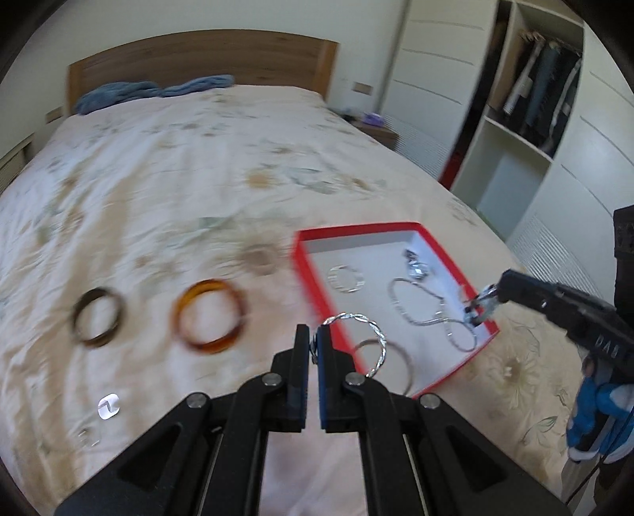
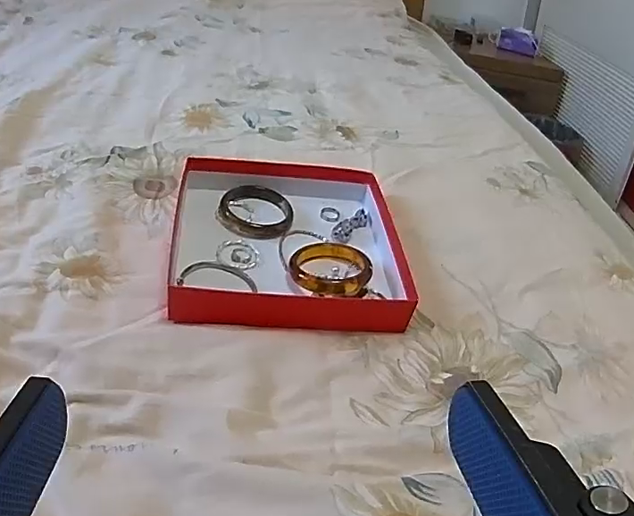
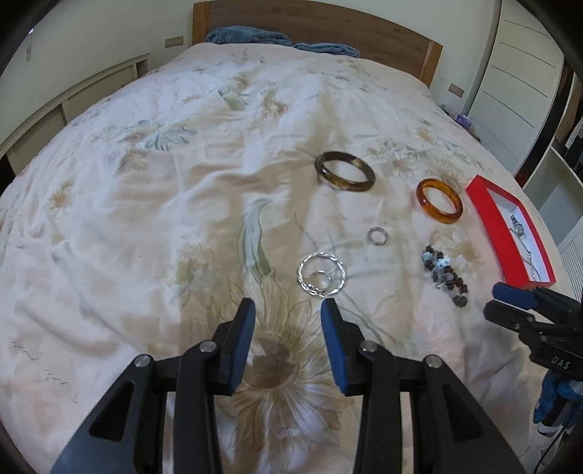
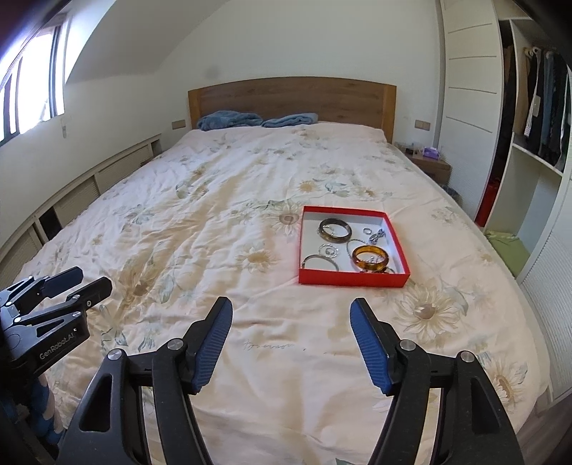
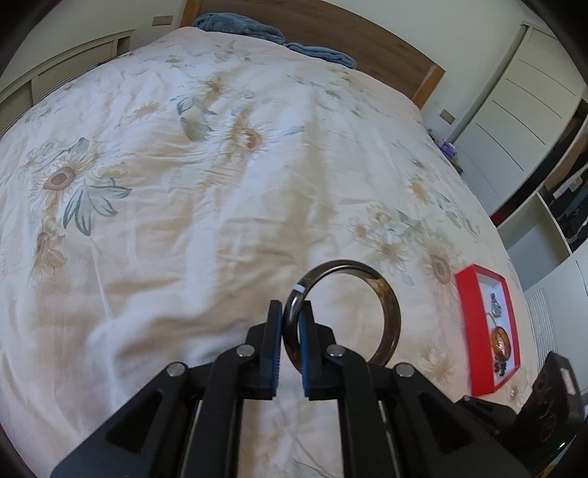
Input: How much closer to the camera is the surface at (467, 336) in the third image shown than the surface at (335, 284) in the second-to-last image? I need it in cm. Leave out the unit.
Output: 22.6
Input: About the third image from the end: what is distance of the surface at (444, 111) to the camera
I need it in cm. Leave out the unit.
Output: 134.4
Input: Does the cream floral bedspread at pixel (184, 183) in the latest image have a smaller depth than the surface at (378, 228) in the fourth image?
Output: Yes.
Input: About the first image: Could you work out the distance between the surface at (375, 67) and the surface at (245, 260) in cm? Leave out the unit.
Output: 203.2
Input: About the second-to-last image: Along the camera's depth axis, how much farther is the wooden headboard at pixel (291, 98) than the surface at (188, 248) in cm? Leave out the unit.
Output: 110.7
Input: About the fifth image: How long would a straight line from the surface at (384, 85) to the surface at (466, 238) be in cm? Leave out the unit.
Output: 109.2
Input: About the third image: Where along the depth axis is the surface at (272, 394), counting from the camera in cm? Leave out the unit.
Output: 12.3
